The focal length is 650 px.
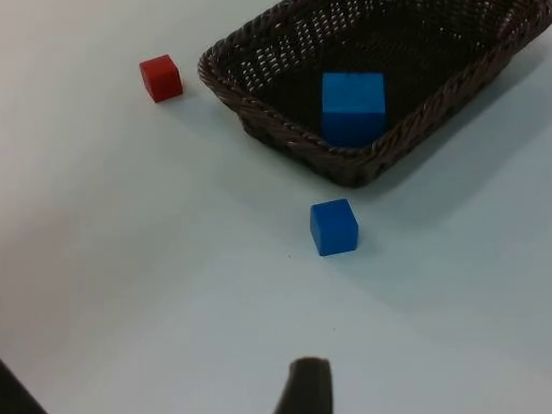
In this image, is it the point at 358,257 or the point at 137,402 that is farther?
the point at 358,257

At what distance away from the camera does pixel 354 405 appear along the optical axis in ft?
1.344

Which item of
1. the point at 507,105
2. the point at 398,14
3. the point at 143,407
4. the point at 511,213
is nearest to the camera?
the point at 143,407

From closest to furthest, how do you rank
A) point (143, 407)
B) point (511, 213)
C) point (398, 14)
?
point (143, 407) → point (511, 213) → point (398, 14)

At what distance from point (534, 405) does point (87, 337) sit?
29.7 centimetres

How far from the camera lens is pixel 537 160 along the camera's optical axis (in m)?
0.557

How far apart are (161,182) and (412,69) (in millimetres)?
267

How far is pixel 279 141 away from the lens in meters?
0.549

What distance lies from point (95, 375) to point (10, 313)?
0.087 meters

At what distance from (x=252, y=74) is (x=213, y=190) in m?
0.120

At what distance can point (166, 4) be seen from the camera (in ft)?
2.489

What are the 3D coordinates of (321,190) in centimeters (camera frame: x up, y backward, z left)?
(1.3, -54.4, -3.8)

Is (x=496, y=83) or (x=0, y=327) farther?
(x=496, y=83)

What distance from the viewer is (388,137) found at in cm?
48.6

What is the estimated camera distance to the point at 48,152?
1.941ft

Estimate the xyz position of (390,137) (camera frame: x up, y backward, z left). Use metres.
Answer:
(0.052, -0.486, -0.085)

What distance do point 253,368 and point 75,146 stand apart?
28.2 cm

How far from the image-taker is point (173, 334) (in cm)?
45.3

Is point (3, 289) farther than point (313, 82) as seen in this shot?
No

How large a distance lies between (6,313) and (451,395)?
31.1cm

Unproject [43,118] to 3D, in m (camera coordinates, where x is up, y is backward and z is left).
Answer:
(0.082, -0.625, 0.217)

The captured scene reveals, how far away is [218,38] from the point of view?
0.709m

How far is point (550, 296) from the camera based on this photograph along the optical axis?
46.1cm
